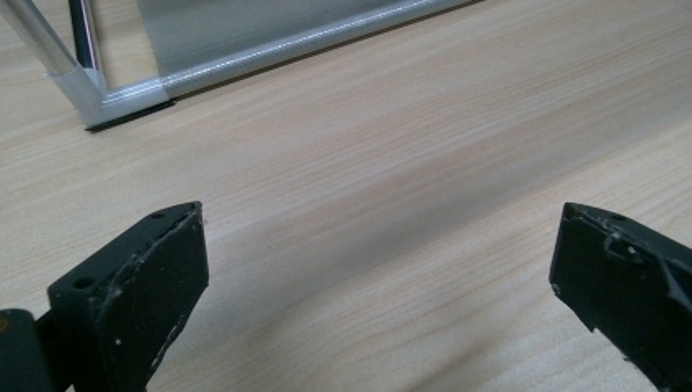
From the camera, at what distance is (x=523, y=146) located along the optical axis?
0.489 ft

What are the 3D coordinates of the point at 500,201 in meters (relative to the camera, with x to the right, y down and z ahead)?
(0.059, 0.002, 0.136)

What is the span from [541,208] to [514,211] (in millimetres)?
10

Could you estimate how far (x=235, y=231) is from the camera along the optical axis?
0.428 ft

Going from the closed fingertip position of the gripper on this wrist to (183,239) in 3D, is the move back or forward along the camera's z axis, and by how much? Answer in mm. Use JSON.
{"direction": "back", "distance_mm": 36}

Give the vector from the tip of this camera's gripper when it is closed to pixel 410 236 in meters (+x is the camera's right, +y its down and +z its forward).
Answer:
(0.014, 0.007, 0.016)

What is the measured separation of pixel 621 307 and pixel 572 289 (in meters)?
0.013

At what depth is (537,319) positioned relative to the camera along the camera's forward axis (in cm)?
11.4

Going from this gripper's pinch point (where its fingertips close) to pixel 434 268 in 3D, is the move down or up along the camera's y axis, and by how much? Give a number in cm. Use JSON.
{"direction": "down", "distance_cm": 1.8}

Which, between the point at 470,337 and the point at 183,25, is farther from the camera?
the point at 183,25

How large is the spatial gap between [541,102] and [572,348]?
106 millimetres

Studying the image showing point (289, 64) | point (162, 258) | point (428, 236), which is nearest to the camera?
point (162, 258)

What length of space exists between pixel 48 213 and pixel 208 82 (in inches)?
3.24

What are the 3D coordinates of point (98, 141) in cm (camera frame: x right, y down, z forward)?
(-10.7, -2.4, 15.2)

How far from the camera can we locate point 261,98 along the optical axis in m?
0.164

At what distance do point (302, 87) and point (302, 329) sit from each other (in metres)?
0.108

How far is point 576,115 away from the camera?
15.7 centimetres

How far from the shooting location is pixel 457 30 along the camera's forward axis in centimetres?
18.8

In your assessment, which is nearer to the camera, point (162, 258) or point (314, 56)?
point (162, 258)

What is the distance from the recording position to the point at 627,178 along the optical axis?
141mm

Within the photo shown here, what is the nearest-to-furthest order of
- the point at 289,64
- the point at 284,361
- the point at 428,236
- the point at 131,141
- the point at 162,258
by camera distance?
the point at 162,258, the point at 284,361, the point at 428,236, the point at 131,141, the point at 289,64

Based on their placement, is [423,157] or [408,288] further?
[423,157]

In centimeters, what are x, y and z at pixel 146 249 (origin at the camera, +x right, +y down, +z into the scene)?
(-3.8, 1.0, 6.6)

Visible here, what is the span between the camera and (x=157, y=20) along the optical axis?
18.9 cm

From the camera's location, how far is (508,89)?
0.166 meters

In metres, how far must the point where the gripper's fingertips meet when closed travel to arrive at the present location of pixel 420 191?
0.033
